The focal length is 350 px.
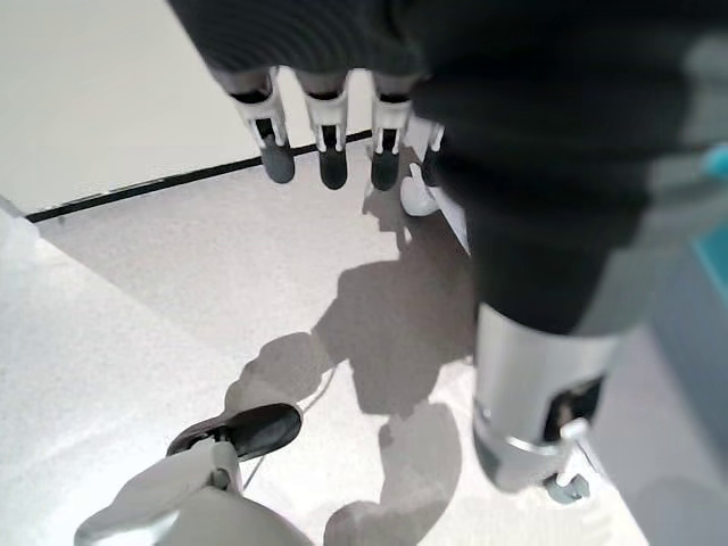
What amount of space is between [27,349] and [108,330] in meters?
0.107

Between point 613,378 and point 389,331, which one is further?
point 389,331

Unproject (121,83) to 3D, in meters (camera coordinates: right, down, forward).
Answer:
(-0.300, -0.275, 0.441)

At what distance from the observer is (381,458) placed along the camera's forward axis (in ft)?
1.894

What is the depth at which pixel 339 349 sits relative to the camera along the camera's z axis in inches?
24.37

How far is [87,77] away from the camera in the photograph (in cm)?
41.6

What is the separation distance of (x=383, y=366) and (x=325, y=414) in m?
0.131

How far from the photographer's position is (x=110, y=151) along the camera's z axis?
52.3 centimetres

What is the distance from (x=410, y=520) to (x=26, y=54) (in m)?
0.771

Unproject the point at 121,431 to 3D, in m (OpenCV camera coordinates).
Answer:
(-0.349, 0.189, 0.513)

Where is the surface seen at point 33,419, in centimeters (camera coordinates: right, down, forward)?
(-46.3, 16.6, 49.6)

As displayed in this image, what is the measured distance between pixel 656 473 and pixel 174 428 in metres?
0.663

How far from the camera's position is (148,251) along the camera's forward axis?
59.8cm

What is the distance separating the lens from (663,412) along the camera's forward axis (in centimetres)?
40.6

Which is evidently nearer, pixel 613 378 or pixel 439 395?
pixel 613 378

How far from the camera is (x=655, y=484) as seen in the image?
452 mm

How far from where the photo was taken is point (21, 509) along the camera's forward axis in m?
0.464

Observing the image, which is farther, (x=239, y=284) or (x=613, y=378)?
(x=239, y=284)

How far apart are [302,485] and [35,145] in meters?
0.601

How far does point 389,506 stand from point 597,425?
330mm

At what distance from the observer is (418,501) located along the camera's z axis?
568 millimetres
